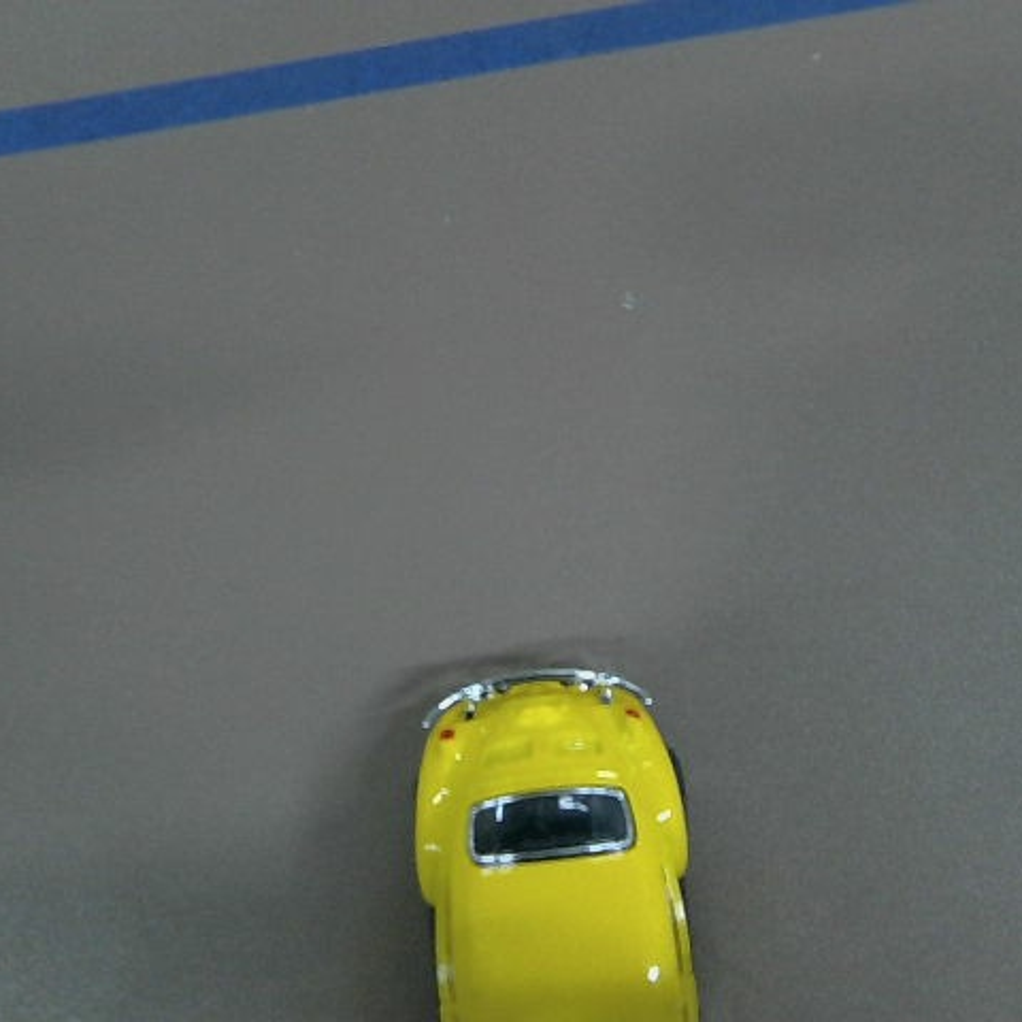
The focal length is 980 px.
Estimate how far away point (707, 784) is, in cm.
19.6
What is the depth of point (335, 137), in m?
0.218
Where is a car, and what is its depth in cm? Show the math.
Location: (550, 799)
Opposite edges: (415, 857), (687, 840)
Size in pixels = sqrt((687 - 415)^2 + (857 - 840)^2) = 273 px
Real size: about 4.7 cm
Distance from the camera = focal length * real size / size in pixels = 980 * 4.7 / 273 = 16.9 cm
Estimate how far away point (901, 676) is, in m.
0.199
